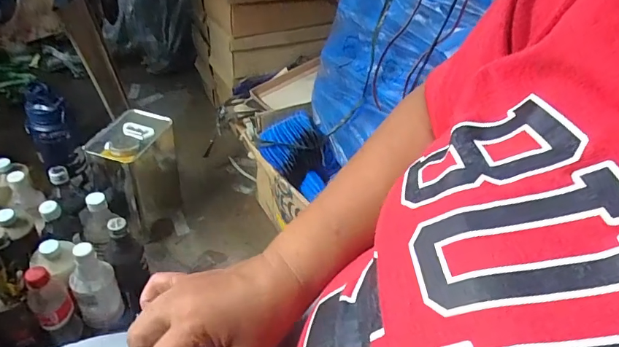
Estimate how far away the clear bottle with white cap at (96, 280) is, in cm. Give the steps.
Endpoints: (76, 244), (111, 326)
Physical size ≈ 15.1 cm
Size in pixels = √((111 - 76)² + (326 - 244)²) = 89 px
Focal length ≈ 440 px
Distance from the camera = focal length × physical size / size in pixels = 440 × 15.1 / 89 = 74.7 cm
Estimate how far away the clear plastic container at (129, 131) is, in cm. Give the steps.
Endpoints: (83, 149), (172, 121)
Physical size ≈ 18.3 cm
Size in pixels = √((172 - 83)² + (149 - 121)²) = 93 px
Distance from the camera = focal length × physical size / size in pixels = 440 × 18.3 / 93 = 86.6 cm
